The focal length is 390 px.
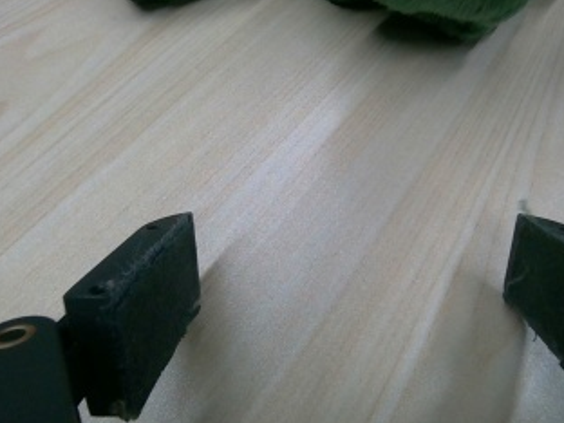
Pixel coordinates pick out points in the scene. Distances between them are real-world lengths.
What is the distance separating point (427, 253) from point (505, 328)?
0.027 meters

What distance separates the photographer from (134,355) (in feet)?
0.209

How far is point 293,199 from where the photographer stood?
0.385 ft

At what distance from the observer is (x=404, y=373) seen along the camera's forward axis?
0.093 m

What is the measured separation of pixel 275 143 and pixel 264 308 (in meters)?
0.053

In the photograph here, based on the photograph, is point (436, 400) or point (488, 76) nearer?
point (436, 400)

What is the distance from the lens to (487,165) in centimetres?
11.8

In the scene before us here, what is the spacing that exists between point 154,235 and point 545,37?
0.159 metres

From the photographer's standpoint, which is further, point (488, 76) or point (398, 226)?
point (488, 76)

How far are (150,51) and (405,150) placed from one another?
0.102 meters

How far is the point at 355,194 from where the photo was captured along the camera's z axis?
117 mm

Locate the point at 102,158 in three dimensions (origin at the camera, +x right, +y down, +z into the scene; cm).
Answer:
(-5.7, -1.7, 13.0)

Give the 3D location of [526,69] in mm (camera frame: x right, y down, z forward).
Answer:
(90, -52, 135)

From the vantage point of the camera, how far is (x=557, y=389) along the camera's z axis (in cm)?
8.8

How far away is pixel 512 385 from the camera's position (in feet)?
0.292

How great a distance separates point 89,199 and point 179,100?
4.5 cm

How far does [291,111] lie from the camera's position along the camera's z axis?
0.133m

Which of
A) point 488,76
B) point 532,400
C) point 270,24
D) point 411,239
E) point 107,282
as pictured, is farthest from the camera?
point 270,24

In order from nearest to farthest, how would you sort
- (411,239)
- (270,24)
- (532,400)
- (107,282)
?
(107,282) → (532,400) → (411,239) → (270,24)

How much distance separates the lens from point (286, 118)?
0.433ft

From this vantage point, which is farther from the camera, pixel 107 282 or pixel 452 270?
pixel 452 270

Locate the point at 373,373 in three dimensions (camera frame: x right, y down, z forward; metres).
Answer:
(0.022, 0.039, 0.094)

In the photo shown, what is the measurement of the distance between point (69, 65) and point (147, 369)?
12.8 centimetres
